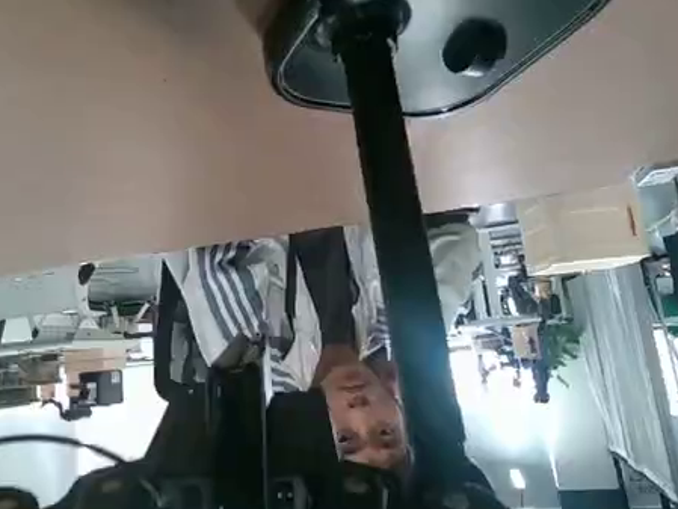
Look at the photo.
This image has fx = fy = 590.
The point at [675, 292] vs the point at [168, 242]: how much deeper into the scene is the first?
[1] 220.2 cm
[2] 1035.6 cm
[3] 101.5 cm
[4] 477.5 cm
[4]
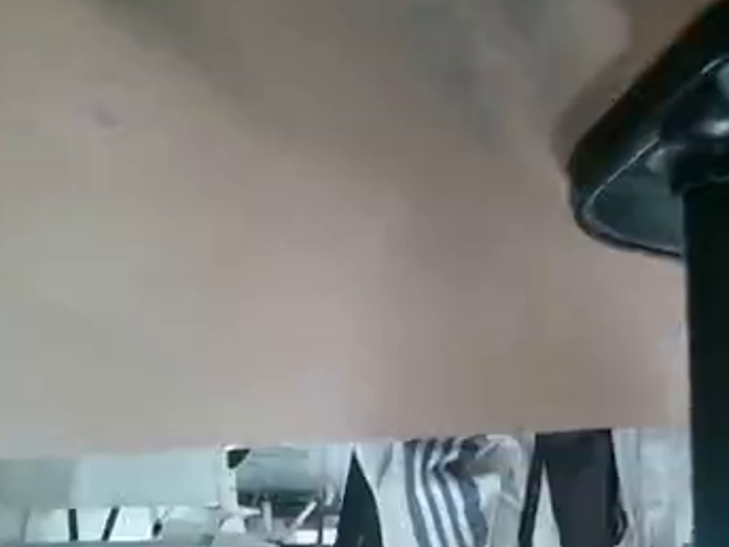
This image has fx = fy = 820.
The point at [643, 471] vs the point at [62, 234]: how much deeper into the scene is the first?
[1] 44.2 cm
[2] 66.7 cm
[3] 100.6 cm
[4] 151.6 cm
[2]
